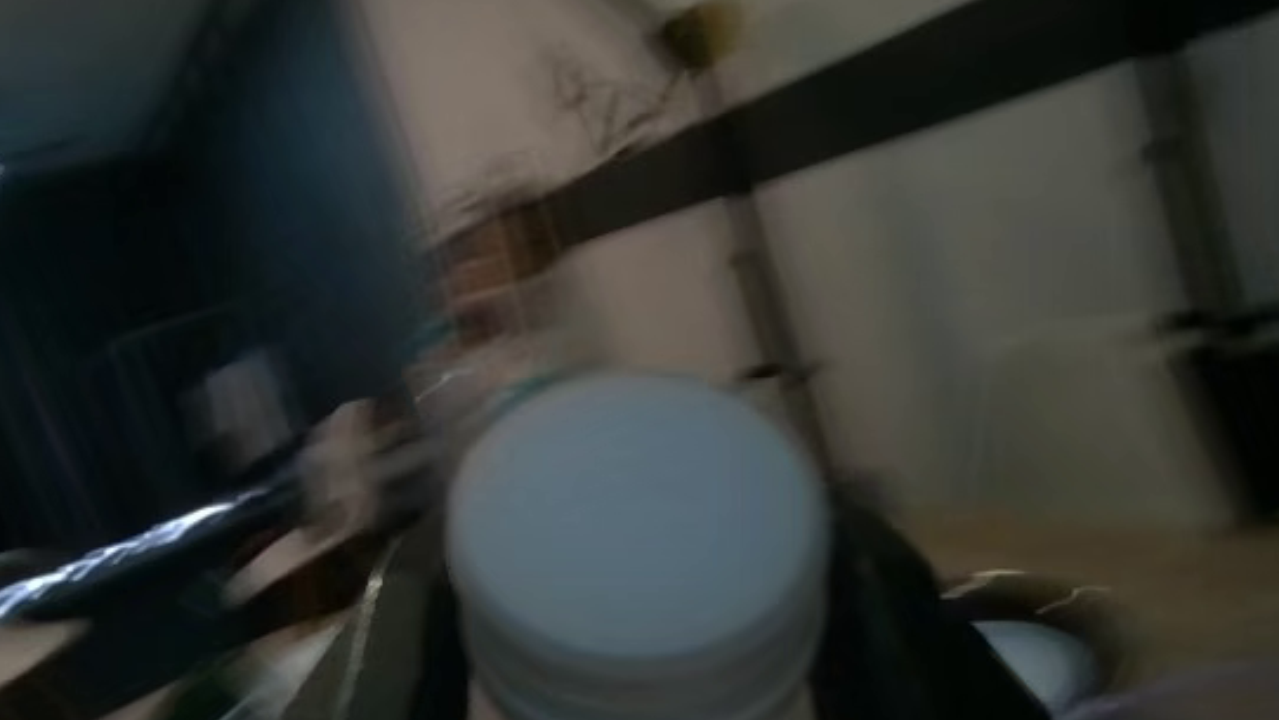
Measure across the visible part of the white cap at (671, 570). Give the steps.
True size ≈ 3.3 cm
Opposite edges: (446, 560), (827, 578)
Size in pixels = sqrt((827 - 446)^2 + (578 - 560)^2) = 381 px
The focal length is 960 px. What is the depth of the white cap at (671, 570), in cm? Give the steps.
Distance = focal length * true size / size in pixels = 960 * 3.3 / 381 = 8.3 cm
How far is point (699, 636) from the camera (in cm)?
7.6
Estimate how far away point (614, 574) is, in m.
0.08
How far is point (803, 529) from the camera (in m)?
0.08
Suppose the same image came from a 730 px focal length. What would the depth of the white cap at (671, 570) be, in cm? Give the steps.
Distance = focal length * true size / size in pixels = 730 * 3.3 / 381 = 6.3 cm
